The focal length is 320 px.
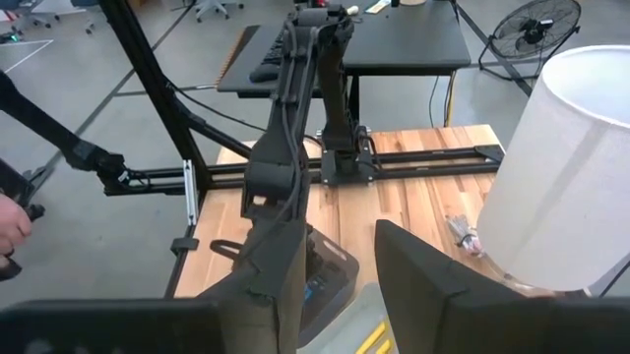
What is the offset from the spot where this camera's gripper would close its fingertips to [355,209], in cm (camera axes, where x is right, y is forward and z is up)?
(8.9, 61.9, -5.2)

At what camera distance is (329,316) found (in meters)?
0.512

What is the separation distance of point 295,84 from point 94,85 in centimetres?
354.6

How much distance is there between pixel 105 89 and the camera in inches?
119.55

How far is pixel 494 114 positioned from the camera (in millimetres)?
2285

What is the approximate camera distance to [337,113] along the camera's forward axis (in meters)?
0.633

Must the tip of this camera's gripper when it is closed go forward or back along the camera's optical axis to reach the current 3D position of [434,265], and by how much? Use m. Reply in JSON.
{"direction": "back", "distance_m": 0.037}

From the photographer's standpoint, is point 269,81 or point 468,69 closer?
point 269,81

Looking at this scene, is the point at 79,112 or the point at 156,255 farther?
the point at 79,112

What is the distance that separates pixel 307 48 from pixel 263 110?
2.154m

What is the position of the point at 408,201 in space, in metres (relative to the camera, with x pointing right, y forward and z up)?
(0.219, 0.731, -0.050)

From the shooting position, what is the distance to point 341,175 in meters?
0.778

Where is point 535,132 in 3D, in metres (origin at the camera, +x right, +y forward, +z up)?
(0.221, 0.312, 0.046)

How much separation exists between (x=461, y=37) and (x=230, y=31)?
11.027ft

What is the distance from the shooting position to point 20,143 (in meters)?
2.544

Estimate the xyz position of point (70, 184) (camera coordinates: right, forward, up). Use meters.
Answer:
(-1.643, 2.149, -0.036)

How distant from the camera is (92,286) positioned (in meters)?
1.583

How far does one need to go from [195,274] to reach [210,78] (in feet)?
8.795

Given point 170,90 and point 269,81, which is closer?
point 170,90

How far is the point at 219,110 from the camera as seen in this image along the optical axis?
256.2 centimetres

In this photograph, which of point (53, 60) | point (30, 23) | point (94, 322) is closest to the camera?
point (94, 322)

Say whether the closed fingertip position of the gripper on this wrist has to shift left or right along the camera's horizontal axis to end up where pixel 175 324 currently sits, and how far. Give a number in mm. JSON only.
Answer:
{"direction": "left", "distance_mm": 26}

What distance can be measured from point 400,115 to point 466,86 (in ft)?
2.402

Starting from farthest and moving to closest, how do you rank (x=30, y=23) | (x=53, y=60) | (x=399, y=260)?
(x=30, y=23) → (x=53, y=60) → (x=399, y=260)

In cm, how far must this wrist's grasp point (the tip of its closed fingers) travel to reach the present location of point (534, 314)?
7.0

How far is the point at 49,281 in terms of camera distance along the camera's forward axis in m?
1.627

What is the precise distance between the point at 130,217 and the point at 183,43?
250.6 centimetres
